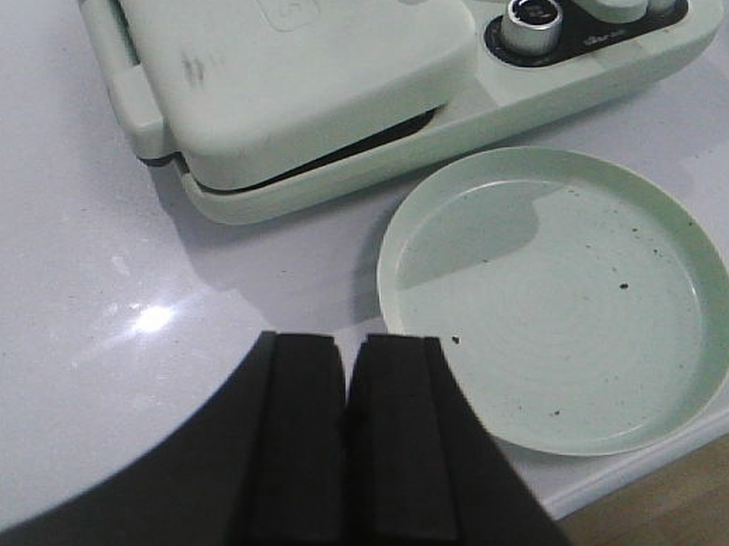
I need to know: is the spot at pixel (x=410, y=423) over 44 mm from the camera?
yep
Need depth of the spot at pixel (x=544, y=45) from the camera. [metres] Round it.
0.39 m
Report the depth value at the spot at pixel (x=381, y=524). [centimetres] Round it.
7 cm
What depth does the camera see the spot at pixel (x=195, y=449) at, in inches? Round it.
3 in
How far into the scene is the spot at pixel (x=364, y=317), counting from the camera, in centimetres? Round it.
38 cm
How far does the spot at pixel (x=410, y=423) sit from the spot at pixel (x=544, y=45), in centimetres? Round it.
35 cm
